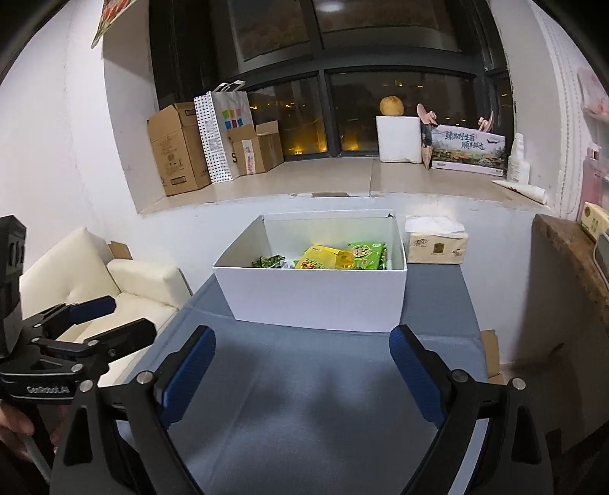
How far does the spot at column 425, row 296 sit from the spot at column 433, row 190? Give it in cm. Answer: Roughly 26.7 cm.
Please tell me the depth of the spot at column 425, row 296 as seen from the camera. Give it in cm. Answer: Roughly 38.1 cm.
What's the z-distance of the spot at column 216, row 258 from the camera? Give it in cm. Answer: Roughly 79.0 cm.
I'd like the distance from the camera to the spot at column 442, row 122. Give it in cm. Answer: Roughly 73.5 cm.
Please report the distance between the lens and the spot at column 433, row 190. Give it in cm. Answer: Roughly 47.5 cm.
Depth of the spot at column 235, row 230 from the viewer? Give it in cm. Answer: Roughly 69.0 cm.
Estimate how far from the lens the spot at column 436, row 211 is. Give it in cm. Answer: Roughly 47.0 cm.
